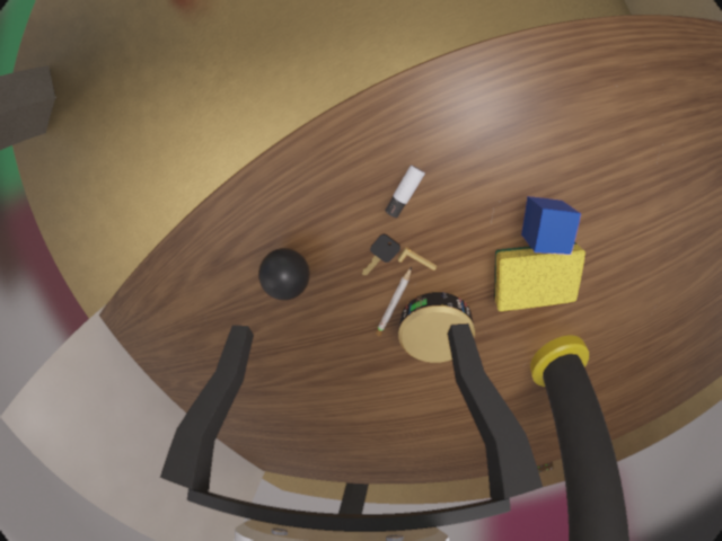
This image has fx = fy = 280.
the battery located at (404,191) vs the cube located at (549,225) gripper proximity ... The battery.
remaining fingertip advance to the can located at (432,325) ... 8.3 cm.
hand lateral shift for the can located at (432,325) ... Right 8.1 cm.
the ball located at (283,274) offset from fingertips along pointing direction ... 11.1 cm.
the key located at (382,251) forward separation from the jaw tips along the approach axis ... 14.1 cm.
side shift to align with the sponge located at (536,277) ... Right 18.1 cm.
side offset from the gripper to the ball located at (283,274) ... Left 7.0 cm.
